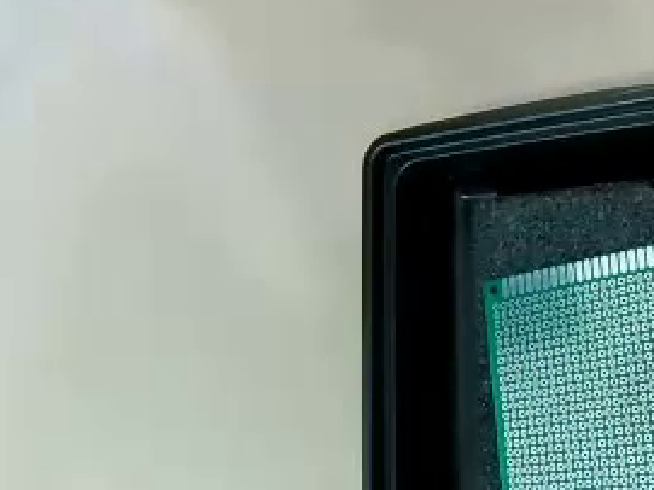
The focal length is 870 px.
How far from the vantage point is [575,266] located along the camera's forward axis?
223 mm

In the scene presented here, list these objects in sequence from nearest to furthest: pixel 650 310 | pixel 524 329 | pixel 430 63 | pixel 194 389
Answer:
pixel 650 310, pixel 524 329, pixel 430 63, pixel 194 389

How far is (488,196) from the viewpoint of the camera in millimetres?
247

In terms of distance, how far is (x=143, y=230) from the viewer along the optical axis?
370mm

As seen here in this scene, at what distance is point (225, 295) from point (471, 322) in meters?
0.116

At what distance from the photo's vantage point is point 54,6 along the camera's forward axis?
1.492 feet

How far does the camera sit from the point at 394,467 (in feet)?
0.760

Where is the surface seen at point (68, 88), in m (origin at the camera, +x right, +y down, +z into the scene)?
(-0.133, -0.082, 0.430)

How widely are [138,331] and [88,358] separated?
4.1 cm

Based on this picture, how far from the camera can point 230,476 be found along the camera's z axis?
0.317m

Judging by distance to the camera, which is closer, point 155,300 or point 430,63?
point 430,63

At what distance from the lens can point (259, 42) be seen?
338mm

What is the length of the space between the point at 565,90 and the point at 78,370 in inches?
10.09

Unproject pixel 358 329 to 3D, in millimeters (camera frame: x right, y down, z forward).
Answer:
(10, 28, 286)

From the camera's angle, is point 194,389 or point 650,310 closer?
point 650,310

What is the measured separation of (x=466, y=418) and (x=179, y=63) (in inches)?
8.22

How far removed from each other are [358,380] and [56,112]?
9.52 inches

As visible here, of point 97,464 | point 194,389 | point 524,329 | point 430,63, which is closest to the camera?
point 524,329

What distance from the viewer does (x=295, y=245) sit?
0.310 meters

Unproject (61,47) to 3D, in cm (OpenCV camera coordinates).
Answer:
(-14.2, -10.7, 44.2)

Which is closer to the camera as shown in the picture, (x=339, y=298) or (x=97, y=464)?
(x=339, y=298)

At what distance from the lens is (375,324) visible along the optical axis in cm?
23.9

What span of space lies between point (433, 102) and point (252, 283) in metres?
0.096
